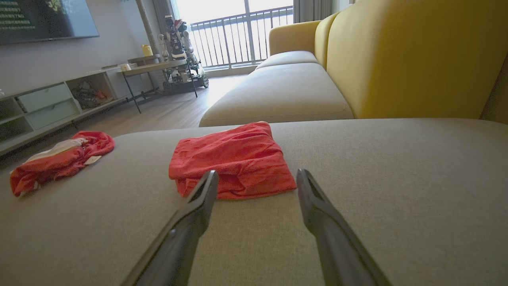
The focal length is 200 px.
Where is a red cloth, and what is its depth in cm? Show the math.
Location: (239, 152)
Endpoints: (175, 179), (282, 154)
Size in pixels = √((282 - 175)² + (179 - 154)²) = 110 px
Real size ≈ 15.3 cm
Distance = focal length · real size / size in pixels = 200 · 15.3 / 110 = 27.8 cm
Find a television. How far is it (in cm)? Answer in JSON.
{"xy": [52, 26], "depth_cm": 190.9}
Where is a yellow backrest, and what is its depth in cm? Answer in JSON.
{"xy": [417, 51], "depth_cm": 47.7}
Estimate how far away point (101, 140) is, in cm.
49.4
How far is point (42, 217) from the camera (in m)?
0.302
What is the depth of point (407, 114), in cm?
54.9
